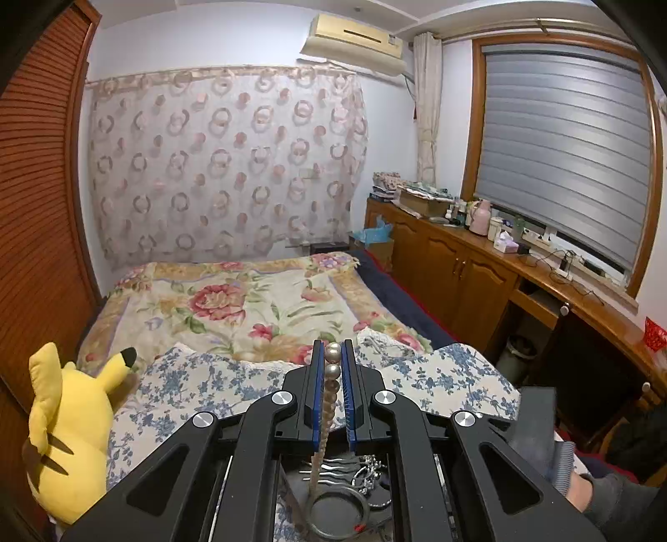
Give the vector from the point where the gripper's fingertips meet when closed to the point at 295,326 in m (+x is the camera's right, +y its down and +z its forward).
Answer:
(-0.140, 0.126, 0.819)

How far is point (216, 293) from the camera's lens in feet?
3.55

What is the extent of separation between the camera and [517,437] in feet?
0.33

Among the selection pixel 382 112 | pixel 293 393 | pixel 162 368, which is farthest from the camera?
pixel 382 112

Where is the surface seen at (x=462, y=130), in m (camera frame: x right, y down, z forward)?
(1.027, -1.219, 1.583)

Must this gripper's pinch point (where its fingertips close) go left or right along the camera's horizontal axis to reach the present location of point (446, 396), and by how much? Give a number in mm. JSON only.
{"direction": "right", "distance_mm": 190}

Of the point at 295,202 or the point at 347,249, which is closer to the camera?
the point at 295,202

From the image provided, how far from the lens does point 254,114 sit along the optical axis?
1529 mm

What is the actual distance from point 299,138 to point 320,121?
22.2 cm

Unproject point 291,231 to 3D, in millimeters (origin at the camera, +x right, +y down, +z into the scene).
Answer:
(-348, -435, 2101)

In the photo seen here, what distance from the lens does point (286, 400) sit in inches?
2.97

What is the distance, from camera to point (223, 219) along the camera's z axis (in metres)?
1.82

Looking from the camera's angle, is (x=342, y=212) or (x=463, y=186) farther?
(x=342, y=212)

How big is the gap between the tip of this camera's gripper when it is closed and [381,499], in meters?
0.25

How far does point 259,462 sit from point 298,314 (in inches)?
38.53

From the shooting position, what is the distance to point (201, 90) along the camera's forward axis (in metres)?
1.26

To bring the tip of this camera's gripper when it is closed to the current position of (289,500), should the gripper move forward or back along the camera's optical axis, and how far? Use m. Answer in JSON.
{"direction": "forward", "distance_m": 0.086}

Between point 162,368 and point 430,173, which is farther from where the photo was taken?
point 430,173

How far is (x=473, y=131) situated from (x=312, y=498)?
219.7 cm

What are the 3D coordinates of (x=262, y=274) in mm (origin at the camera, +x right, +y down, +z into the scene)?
(-357, -48, 1269)

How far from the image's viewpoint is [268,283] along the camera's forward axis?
3.939 feet

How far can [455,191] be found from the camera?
1.81 metres

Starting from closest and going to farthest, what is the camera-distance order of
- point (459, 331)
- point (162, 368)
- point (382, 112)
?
1. point (162, 368)
2. point (459, 331)
3. point (382, 112)

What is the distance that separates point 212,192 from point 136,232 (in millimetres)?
703

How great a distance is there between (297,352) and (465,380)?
1.791 feet

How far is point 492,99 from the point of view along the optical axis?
128.2 centimetres

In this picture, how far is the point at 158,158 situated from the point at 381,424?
6.740 feet
